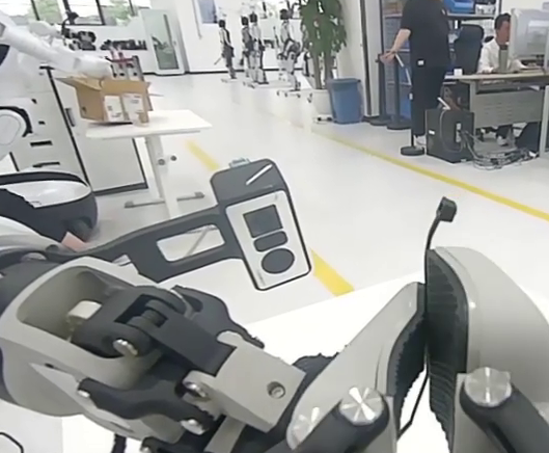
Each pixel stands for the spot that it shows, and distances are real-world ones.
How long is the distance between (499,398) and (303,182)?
3586 mm

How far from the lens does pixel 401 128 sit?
15.455 feet

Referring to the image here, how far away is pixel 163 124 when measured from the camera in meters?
2.985

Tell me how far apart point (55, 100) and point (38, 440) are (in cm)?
215.0

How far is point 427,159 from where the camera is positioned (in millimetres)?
3884

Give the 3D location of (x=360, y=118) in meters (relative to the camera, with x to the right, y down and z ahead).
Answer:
(0.978, -1.169, 5.174)

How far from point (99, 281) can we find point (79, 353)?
3.5cm

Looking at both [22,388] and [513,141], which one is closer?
[22,388]

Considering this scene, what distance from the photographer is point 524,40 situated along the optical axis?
143.14 inches

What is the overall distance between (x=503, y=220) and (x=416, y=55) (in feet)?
6.456

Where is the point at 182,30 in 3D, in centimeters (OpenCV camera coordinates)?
(-95.9, -233.9, 656.9)

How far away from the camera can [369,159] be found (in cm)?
401.8

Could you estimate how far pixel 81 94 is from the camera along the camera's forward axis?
303.3cm

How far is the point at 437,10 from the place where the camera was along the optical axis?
3.789 m

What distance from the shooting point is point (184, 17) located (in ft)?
21.429

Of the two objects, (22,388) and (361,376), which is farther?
(22,388)

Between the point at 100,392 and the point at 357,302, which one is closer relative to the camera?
the point at 100,392
